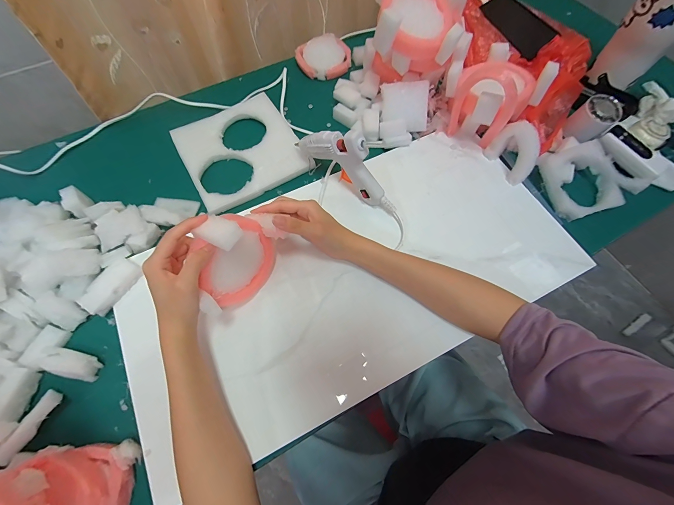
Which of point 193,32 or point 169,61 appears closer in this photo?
point 193,32

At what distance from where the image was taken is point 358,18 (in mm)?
692

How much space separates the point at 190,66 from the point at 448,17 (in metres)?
0.493

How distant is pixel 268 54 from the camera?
0.676m

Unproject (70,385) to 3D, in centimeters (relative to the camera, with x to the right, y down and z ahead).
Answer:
(-31.1, 15.5, 34.0)

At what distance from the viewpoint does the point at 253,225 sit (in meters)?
0.348

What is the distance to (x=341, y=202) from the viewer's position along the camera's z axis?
1.445 feet

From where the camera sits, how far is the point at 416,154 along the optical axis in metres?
0.469

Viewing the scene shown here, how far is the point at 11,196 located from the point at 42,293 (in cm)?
18.6

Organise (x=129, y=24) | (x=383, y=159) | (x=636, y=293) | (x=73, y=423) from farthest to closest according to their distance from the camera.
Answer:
(x=636, y=293), (x=129, y=24), (x=383, y=159), (x=73, y=423)

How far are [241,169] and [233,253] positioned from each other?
185 millimetres

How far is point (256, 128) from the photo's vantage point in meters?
0.491

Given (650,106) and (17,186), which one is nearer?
(17,186)

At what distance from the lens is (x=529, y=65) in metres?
0.505

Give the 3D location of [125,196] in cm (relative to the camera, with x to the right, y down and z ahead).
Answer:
(-32.2, -8.5, 44.3)

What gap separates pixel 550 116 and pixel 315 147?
0.380 metres

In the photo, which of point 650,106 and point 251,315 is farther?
point 650,106

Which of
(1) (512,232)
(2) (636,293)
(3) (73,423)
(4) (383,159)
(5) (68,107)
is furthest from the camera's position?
(2) (636,293)

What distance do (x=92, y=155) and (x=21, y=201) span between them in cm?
11.4

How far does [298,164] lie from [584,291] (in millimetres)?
1275

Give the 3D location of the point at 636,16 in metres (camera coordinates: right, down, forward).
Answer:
(0.440, -0.346, 0.427)

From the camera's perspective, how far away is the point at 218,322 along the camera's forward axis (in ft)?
1.199

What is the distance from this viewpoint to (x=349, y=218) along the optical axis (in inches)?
17.07
